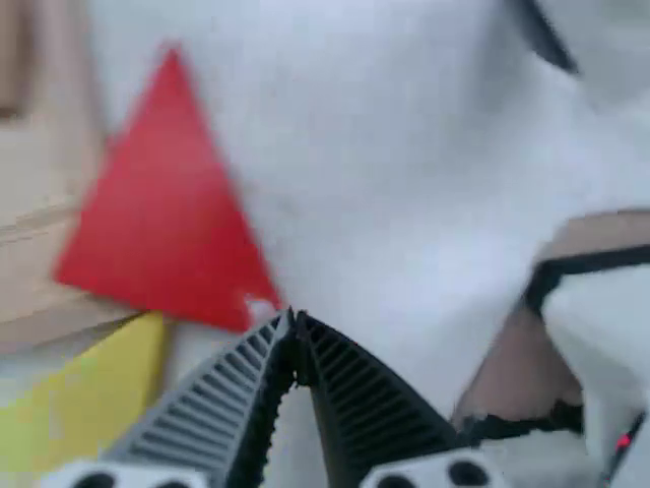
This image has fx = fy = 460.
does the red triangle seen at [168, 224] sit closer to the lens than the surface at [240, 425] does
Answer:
Nope.
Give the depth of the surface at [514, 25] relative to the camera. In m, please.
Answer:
0.137 m.
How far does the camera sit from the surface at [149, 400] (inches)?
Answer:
5.6 in.
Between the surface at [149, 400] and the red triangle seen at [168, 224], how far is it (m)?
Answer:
0.055 m.
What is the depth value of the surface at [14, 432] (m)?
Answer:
0.144 m.
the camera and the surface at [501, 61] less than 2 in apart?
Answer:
Nope.
